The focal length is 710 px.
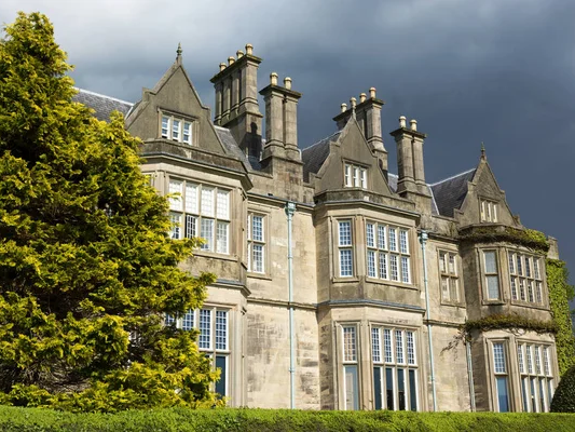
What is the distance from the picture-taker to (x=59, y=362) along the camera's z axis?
12.8 metres

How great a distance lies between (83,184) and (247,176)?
788 cm

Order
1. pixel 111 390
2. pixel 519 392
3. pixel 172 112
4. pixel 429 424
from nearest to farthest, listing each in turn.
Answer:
pixel 111 390
pixel 429 424
pixel 172 112
pixel 519 392

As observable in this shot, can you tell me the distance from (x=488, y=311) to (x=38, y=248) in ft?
61.3

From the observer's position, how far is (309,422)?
12987 millimetres

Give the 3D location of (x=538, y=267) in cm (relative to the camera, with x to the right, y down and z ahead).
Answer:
(1006, 205, 2848)

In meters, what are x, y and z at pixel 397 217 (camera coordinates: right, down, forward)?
(3.79, 0.06, 24.48)

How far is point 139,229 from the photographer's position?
1418cm

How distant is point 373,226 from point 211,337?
7.43 metres

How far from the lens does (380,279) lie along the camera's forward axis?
2318 cm

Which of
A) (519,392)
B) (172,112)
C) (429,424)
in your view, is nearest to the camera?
(429,424)

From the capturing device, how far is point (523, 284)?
1085 inches

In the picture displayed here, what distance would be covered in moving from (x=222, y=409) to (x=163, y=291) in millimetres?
2810

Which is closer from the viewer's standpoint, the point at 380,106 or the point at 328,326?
the point at 328,326

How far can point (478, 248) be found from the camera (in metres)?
27.5

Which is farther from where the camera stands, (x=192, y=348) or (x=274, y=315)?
(x=274, y=315)

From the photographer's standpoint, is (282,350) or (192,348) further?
(282,350)

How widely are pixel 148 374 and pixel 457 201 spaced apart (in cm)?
1956

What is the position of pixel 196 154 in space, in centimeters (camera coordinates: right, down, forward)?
(-257, -173, 2014)

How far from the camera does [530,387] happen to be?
1041 inches

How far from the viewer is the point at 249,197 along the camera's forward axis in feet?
73.2

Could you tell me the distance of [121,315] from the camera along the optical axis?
44.6ft

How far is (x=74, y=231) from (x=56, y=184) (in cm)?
98
